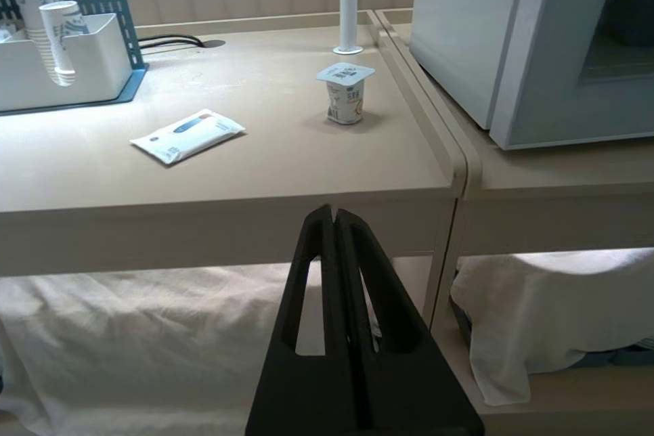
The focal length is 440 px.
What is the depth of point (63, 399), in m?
0.83
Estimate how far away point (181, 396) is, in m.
0.82
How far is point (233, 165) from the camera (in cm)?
52.5
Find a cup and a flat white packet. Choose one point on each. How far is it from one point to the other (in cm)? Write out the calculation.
Cup: at (344, 93), depth ≈ 56.4 cm
Flat white packet: at (187, 135), depth ≈ 58.2 cm
Offset in the image plane ≈ 21.0 cm
Depth offset = 58.2 - 56.4 = 1.8 cm
Total distance = √(offset in the image plane² + depth offset²) = √(21.0² + 1.8²) = 21.1 cm
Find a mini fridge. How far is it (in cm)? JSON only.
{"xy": [565, 59], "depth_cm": 43.3}
